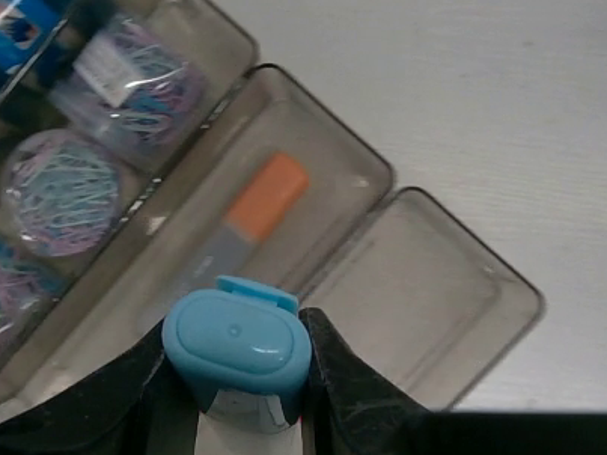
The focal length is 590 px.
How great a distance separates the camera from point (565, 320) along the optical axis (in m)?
0.300

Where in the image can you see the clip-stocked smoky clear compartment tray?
[436,280]

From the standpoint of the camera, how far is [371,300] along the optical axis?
0.307 meters

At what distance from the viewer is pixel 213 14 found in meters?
0.288

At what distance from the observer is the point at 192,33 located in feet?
1.016

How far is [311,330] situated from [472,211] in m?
0.203

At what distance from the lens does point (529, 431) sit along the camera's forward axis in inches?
1.32

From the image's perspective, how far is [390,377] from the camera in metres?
0.305

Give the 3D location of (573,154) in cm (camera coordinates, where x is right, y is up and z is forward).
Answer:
(13.3, 3.6, 30.0)

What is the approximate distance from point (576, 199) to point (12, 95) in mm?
276

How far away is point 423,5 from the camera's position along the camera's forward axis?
30.6 cm

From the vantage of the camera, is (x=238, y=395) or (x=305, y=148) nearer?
(x=238, y=395)

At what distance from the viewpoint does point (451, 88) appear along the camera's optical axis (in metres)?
0.305

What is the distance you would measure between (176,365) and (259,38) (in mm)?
243

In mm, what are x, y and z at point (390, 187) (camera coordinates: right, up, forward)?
(42, 19, 294)

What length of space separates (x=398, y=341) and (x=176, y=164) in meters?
0.143

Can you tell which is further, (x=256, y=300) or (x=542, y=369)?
(x=542, y=369)

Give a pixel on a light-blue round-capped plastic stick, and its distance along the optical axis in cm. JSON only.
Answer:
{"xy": [235, 342], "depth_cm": 10.0}

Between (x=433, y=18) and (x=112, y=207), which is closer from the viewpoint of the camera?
(x=112, y=207)
